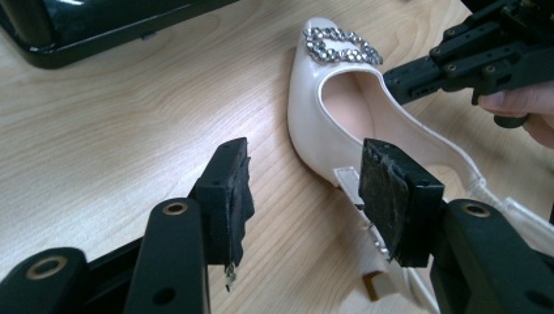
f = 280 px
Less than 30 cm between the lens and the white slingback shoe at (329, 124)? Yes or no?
Yes.
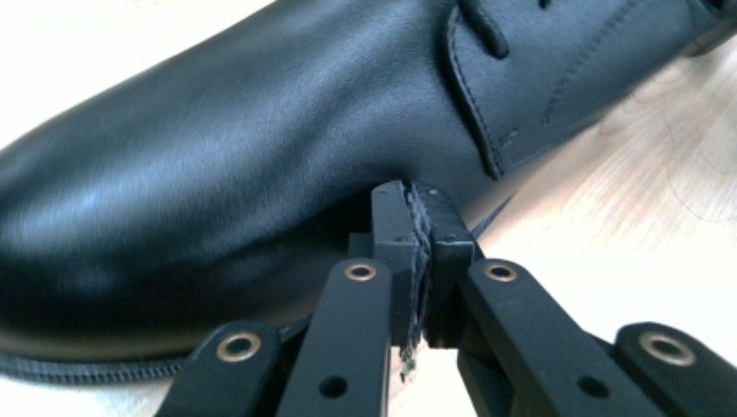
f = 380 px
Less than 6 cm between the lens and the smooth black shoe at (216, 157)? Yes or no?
No.
